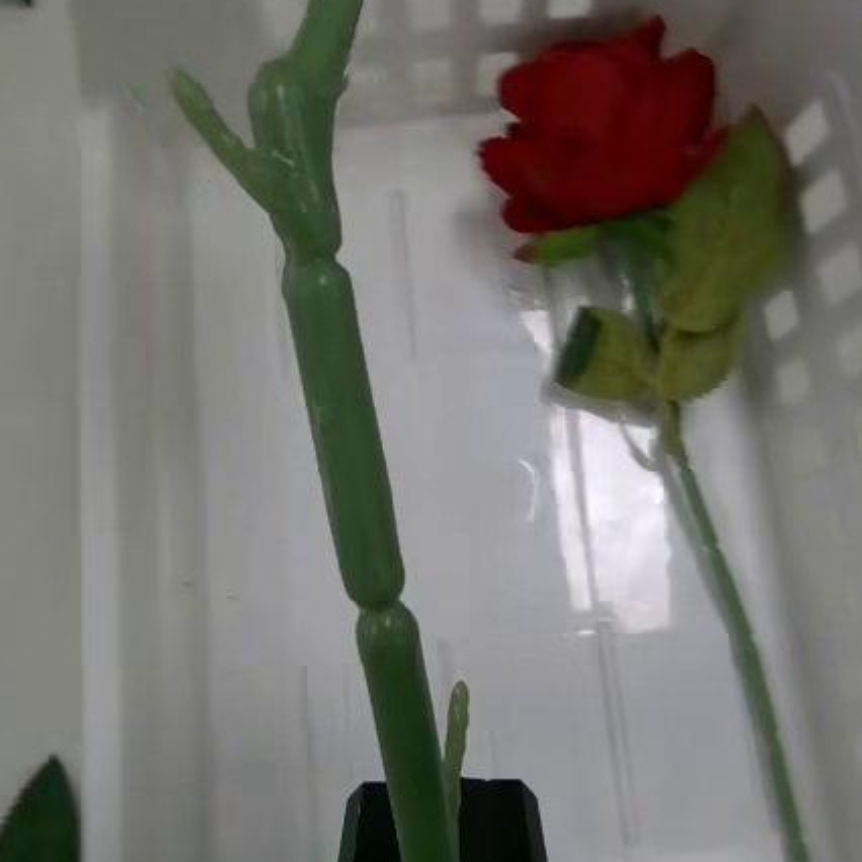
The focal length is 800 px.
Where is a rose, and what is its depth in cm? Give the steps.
Position in the image: (620, 126)
Opposite edges: (482, 159), (713, 98)
Size in the image = √((713 − 482)² + (159 − 98)²) = 239 px
Actual size ≈ 8.4 cm
Distance from the camera = focal length × actual size / size in the image = 800 × 8.4 / 239 = 28.1 cm
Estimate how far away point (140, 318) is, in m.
0.301
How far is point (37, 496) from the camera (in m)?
0.307
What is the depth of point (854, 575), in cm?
25.6
